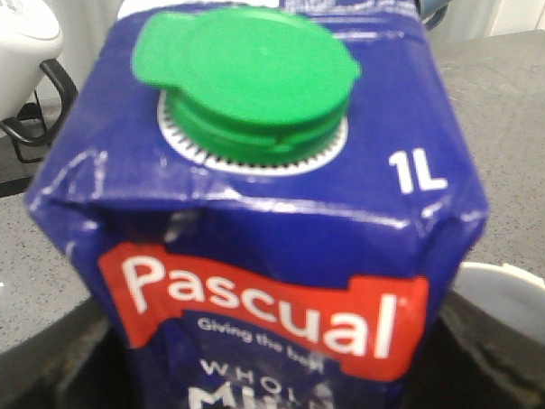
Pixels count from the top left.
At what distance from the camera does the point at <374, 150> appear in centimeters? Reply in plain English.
Somewhere near 6.2 centimeters.
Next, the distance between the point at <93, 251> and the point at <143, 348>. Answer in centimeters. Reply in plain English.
I'd say 2.2 centimeters.
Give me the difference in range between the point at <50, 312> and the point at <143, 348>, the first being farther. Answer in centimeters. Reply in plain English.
18.5 centimeters, approximately.
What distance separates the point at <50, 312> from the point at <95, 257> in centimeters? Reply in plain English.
That's roughly 23.0 centimeters.
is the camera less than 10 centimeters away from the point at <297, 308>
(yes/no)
Yes.
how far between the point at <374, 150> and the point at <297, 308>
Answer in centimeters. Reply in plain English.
Estimated: 2.5 centimeters.
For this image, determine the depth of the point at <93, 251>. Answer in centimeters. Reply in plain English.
I'd estimate 6.2 centimeters.
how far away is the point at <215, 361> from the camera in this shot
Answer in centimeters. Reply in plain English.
Close to 7.7 centimeters.
